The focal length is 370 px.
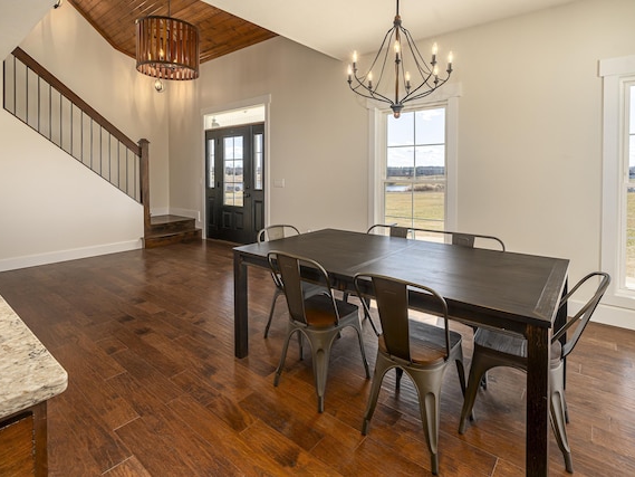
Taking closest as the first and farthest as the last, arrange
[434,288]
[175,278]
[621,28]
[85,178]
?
[434,288], [621,28], [175,278], [85,178]

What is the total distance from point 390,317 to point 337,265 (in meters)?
0.58

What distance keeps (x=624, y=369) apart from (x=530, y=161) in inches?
77.3

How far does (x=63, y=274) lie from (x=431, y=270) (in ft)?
16.0

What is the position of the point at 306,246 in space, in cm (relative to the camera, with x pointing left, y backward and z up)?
(8, -278, -6)

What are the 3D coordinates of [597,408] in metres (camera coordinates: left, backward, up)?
(-1.60, -2.06, -0.97)

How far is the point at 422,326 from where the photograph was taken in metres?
2.08

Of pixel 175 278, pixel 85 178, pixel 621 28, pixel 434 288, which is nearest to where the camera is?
pixel 434 288

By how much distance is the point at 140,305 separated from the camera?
3.76 m

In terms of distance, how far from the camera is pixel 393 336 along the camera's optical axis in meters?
1.75

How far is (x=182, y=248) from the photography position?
6.54m

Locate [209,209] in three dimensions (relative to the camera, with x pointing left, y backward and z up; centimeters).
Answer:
(214, -731, 58)

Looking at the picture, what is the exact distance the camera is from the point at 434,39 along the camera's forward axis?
13.1ft

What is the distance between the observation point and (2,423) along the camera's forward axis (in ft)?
1.99

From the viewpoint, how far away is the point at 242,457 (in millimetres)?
1736

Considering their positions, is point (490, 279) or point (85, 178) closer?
point (490, 279)

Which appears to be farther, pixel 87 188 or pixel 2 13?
pixel 87 188

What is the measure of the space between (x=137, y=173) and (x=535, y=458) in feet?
25.5

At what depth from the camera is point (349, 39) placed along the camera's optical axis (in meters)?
4.08

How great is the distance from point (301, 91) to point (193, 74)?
1.62 m

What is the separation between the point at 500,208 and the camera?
12.4 ft

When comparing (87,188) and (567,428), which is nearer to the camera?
(567,428)

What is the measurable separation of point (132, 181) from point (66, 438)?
21.1 ft
